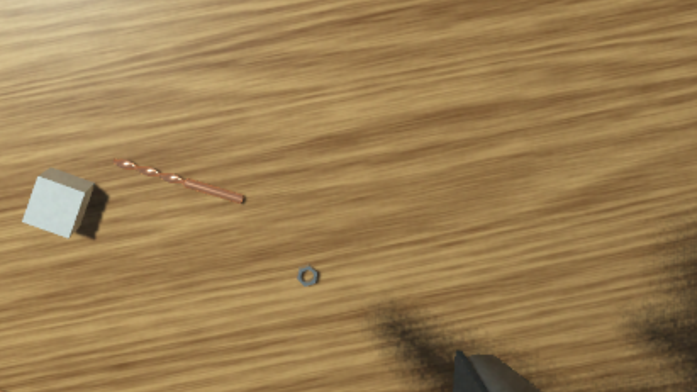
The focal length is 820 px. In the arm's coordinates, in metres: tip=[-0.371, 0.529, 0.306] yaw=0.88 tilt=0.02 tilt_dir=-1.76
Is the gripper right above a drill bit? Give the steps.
Drill bit: pixel (185, 182)
Spot straight below the gripper: (239, 137)
Gap right in the picture ≈ -0.026 m
Gap up in the picture ≈ -0.023 m
Picture right, in the arm's axes = (cos(yaw), sin(yaw)) = (cos(0.88), sin(0.88)) = (0.637, 0.771)
Picture up, in the arm's axes = (-sin(yaw), cos(yaw)) = (-0.771, 0.637)
Move = gap right · picture right + gap up · picture up = -0.026 · (0.637, 0.771) + (-0.023) · (-0.771, 0.637) = (0.001, -0.035) m
New position = tip + move = (-0.371, 0.529) + (0.001, -0.035) = (-0.370, 0.494) m
Distance to move = √(0.001² + (-0.035)²) = 0.035 m
Lined up (within 0.02 m)? 0.035 ≥ 0.02, so no
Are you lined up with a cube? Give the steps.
Cube: pixel (58, 202)
Spot straight below the gripper: (239, 137)
Gap right in the picture ≈ -0.087 m
Gap up in the picture ≈ -0.031 m
Picture right, in the arm's axes = (cos(yaw), sin(yaw)) = (cos(0.88), sin(0.88)) = (0.637, 0.771)
Picture up, in the arm's axes = (-sin(yaw), cos(yaw)) = (-0.771, 0.637)
Move = gap right · picture right + gap up · picture up = -0.087 · (0.637, 0.771) + (-0.031) · (-0.771, 0.637) = (-0.032, -0.087) m
New position = tip + move = (-0.371, 0.529) + (-0.032, -0.087) = (-0.403, 0.442) m
Distance to move = √((-0.032)² + (-0.087)²) = 0.093 m
Lined up (within 0.02 m)? 0.093 ≥ 0.02, so no
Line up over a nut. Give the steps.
Nut: pixel (309, 280)
Spot straight below the gripper: (239, 137)
Gap right in the picture ≈ 0.039 m
Gap up in the picture ≈ -0.074 m
Picture right, in the arm's axes = (cos(yaw), sin(yaw)) = (cos(0.88), sin(0.88)) = (0.637, 0.771)
Picture up, in the arm's axes = (-sin(yaw), cos(yaw)) = (-0.771, 0.637)
Move = gap right · picture right + gap up · picture up = 0.039 · (0.637, 0.771) + (-0.074) · (-0.771, 0.637) = (0.082, -0.017) m
New position = tip + move = (-0.371, 0.529) + (0.082, -0.017) = (-0.289, 0.512) m
Distance to move = √(0.082² + (-0.017)²) = 0.084 m
Lined up before moving (within 0.02 m)? 0.084 ≥ 0.02, so no
